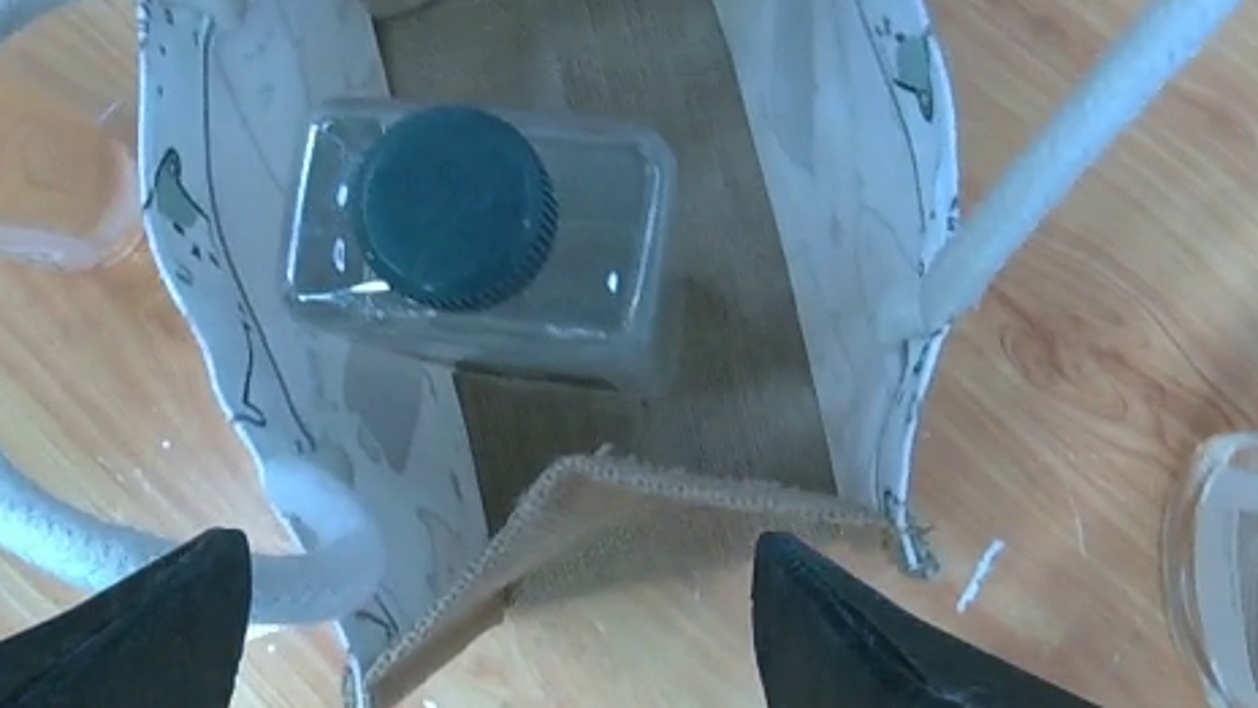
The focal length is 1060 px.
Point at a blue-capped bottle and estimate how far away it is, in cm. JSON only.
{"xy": [492, 242], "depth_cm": 18.0}
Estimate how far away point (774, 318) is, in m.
0.347
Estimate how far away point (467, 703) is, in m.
0.361
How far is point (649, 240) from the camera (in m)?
0.199
